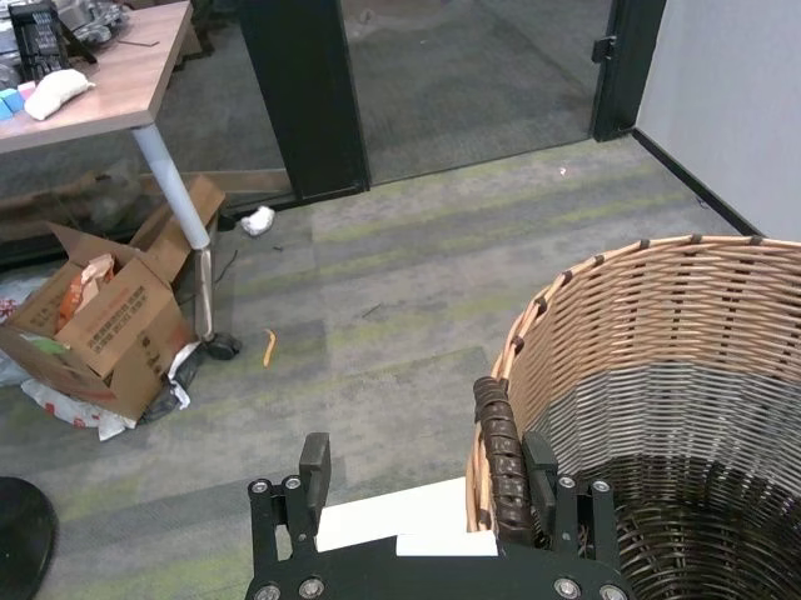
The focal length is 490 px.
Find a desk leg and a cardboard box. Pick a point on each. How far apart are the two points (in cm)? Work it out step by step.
Desk leg: at (220, 344), depth ≈ 134.3 cm
Cardboard box: at (109, 359), depth ≈ 112.6 cm
Offset in the image plane ≈ 18.3 cm
Depth offset = 134.3 − 112.6 = 21.7 cm
Straight-line distance = √(offset in the image plane² + depth offset²) = √(18.3² + 21.7²) = 28.4 cm
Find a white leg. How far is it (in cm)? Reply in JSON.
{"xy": [148, 138], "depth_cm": 120.2}
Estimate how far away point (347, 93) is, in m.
1.580
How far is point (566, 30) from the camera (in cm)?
173.5
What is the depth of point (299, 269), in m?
1.605
